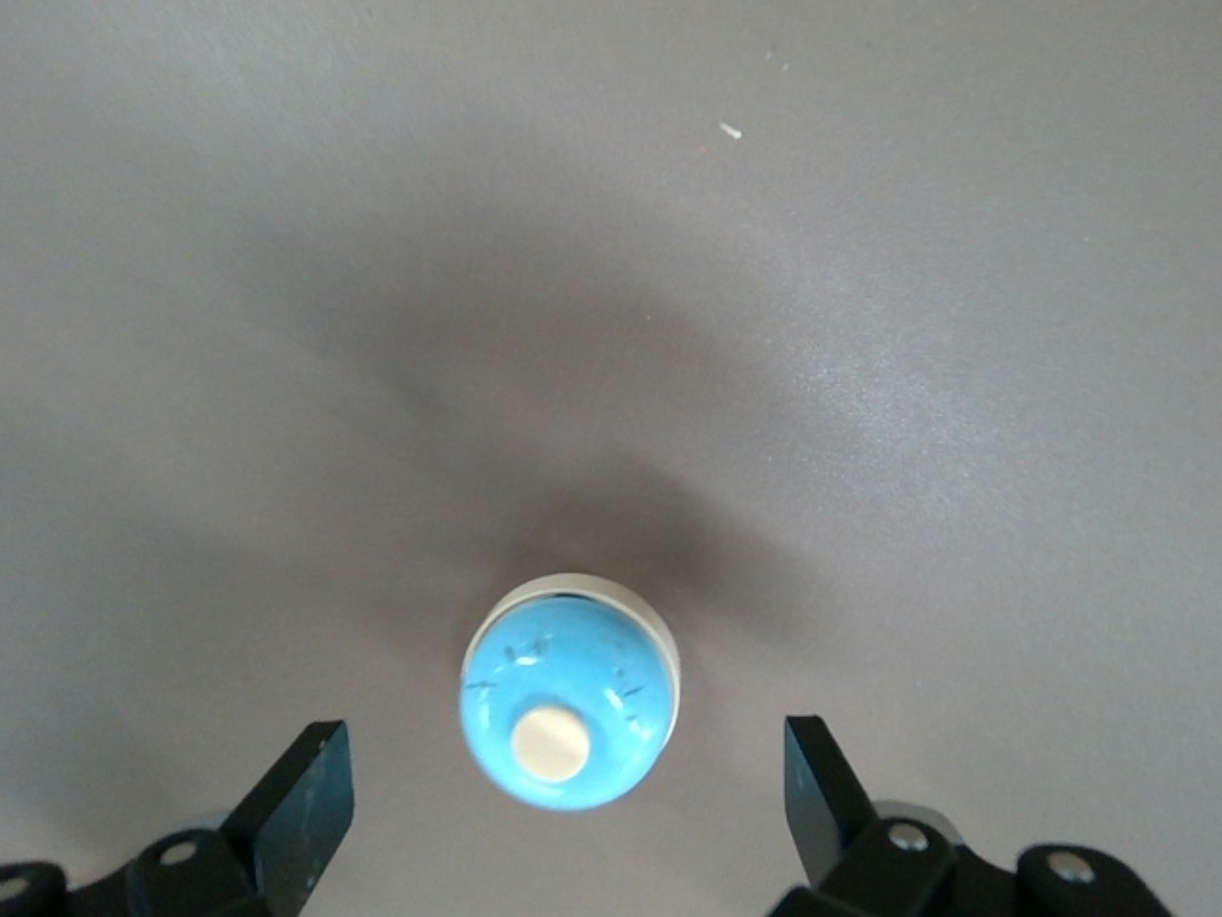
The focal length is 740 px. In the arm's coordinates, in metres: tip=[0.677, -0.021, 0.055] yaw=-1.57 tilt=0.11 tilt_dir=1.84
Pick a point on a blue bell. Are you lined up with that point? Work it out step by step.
Blue bell: pixel (569, 698)
Where the gripper would land: (580, 687)
Gap right in the picture ≈ -0.003 m
Gap up in the picture ≈ -0.003 m
Picture right, in the arm's axes = (cos(yaw), sin(yaw)) = (cos(-1.57), sin(-1.57)) = (0.001, -1.000)
Picture up, in the arm's axes = (-sin(yaw), cos(yaw)) = (1.000, 0.001)
Move = gap right * picture right + gap up * picture up = -0.003 * (0.001, -1.000) + (-0.003) * (1.000, 0.001) = (-0.003, 0.003) m
Goal = tip + move = (0.677, -0.021) + (-0.003, 0.003) = (0.674, -0.018) m
Distance to move = sqrt((-0.003)^2 + 0.003^2) = 0.004 m
Lined up (within 0.02 m)? 0.004 < 0.02, so yes
